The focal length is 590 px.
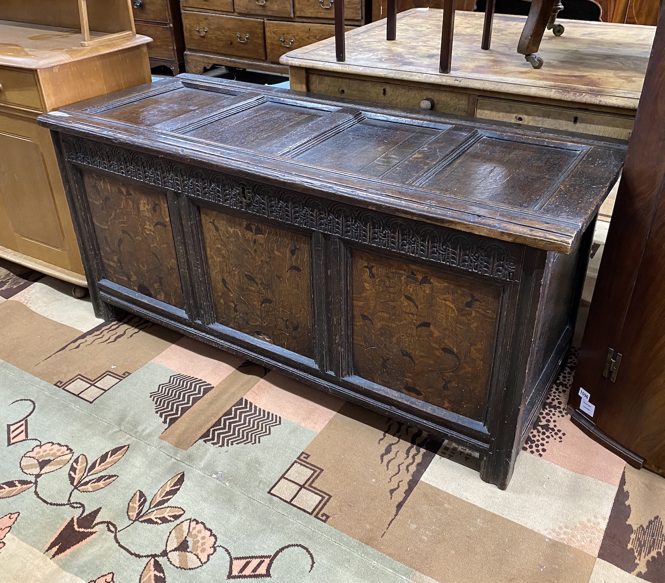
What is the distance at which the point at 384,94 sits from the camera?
201 centimetres

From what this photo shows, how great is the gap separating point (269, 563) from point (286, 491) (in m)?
0.21

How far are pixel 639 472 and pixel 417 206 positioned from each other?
984 mm

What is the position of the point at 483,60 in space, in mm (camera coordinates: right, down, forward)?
(513, -782, 2004)

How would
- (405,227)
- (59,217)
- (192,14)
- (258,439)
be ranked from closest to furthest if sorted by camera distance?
(405,227)
(258,439)
(59,217)
(192,14)

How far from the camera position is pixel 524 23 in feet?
8.53

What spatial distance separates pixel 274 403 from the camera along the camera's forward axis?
1.84 meters

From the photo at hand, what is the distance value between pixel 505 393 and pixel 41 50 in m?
1.85

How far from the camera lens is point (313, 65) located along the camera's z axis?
6.81 feet

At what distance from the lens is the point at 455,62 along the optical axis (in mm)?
2002

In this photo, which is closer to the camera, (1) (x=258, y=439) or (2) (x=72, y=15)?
(1) (x=258, y=439)

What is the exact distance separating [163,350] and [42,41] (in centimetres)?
120

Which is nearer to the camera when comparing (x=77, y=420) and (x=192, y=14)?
(x=77, y=420)

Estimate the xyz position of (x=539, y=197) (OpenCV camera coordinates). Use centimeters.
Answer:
(45, -20, 128)

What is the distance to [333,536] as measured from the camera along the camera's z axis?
4.68ft

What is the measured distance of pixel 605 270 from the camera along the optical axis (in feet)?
4.91

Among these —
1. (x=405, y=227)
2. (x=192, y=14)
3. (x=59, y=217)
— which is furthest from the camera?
(x=192, y=14)

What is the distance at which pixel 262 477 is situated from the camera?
159 centimetres

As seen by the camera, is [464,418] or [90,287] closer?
[464,418]

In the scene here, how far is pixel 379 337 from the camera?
1539 mm

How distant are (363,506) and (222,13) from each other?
11.1 ft

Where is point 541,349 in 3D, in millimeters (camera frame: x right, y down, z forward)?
(537, 148, 1517)

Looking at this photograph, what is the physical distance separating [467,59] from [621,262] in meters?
0.96
